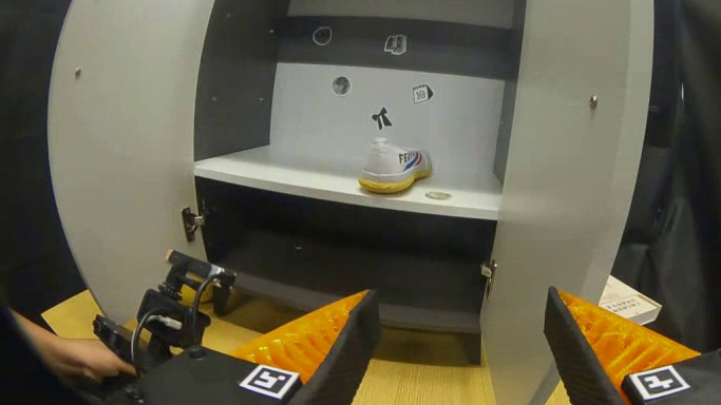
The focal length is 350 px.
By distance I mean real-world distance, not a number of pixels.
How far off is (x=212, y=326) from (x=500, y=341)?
49.5 centimetres

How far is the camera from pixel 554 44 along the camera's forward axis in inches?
8.36

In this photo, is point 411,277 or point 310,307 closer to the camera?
point 310,307

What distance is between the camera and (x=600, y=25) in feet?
0.425

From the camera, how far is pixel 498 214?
15.54 inches

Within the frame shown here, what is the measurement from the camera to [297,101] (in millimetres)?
697

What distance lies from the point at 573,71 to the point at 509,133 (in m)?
0.313

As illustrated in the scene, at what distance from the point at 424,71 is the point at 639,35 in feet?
1.808

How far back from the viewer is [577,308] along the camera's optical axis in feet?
0.361

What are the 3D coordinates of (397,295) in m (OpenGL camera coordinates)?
(0.050, -0.166, -0.512)

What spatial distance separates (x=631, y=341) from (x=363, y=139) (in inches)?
25.49

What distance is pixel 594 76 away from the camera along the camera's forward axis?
0.467ft

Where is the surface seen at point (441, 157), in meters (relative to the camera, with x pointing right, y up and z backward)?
(0.162, 0.102, -0.659)

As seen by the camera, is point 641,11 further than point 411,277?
No

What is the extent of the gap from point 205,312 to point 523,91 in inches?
26.83

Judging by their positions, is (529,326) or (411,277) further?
(411,277)

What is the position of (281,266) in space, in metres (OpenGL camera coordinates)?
(-0.145, -0.128, -0.582)

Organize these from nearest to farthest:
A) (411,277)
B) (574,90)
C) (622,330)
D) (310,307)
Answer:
(622,330) < (574,90) < (310,307) < (411,277)

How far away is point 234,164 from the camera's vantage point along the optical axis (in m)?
0.539

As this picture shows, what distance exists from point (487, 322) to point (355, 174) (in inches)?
12.42

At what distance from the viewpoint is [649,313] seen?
446 millimetres

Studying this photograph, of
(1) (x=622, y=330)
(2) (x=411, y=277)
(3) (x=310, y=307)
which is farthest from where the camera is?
(2) (x=411, y=277)

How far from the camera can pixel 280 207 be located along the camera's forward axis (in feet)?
2.547
